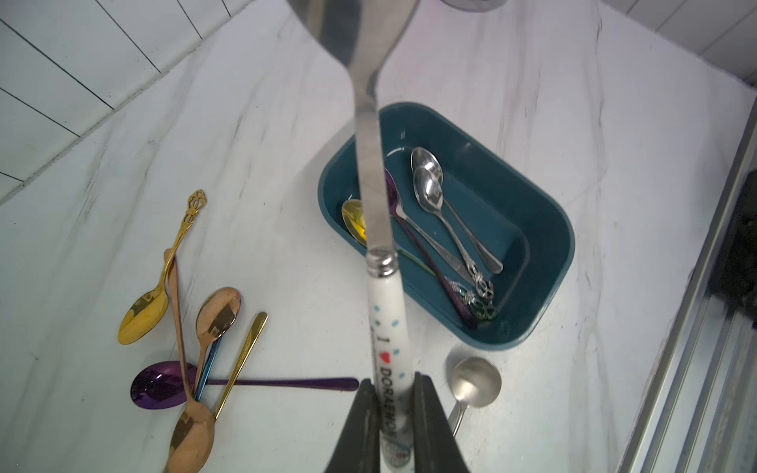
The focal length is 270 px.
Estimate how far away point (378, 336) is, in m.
0.074
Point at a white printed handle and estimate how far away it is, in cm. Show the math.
Location: (390, 342)
Edge pixels: (374, 372), (412, 369)
Size in the image = sqrt((412 - 374)^2 + (372 - 369)^2) = 38 px
Real size: about 1.1 cm
Distance from the camera = focal length * real size / size in the image = 270 * 1.1 / 38 = 7.8 cm
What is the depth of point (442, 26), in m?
0.396
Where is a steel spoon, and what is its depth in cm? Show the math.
Location: (477, 380)
Edge pixels: (451, 376), (480, 407)
Size in the image = sqrt((480 - 451)^2 + (407 - 376)^2) = 42 px
Real size: about 4.1 cm
Distance from the camera = focal length * real size / size in the image = 270 * 4.1 / 42 = 26.4 cm
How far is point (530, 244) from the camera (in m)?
0.304
